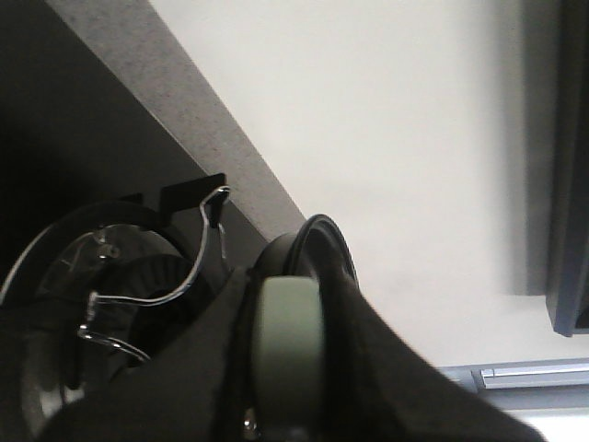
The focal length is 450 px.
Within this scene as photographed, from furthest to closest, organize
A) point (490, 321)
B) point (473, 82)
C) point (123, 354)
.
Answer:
point (490, 321)
point (473, 82)
point (123, 354)

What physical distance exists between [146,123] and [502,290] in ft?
2.233

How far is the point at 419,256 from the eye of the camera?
70.8 cm

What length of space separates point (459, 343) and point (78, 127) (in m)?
0.981

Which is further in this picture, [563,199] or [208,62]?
[563,199]

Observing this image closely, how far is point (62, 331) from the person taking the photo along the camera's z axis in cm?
21.4

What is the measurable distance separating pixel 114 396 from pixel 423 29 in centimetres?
37.9

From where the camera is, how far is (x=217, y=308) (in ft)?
0.326

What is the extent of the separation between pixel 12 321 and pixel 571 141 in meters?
0.438

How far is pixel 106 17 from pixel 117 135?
91mm

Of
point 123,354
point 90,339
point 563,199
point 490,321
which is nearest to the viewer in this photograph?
point 90,339

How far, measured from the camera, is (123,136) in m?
0.314

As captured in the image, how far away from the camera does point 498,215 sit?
0.596m

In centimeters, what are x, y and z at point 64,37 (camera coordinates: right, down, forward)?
(-14.3, -10.1, 28.3)

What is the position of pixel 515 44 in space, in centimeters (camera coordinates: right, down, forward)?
(18.5, -13.1, 38.3)

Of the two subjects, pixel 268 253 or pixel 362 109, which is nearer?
pixel 268 253

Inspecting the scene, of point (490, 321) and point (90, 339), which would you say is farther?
point (490, 321)

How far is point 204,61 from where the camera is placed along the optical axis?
419 mm

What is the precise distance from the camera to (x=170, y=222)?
1.002 feet

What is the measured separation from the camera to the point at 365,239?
0.677m

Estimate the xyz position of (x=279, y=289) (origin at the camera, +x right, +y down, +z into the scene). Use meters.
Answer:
(-0.004, 0.021, 0.105)

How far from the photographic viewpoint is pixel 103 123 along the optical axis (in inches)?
11.75

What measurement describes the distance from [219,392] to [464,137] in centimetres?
46.7
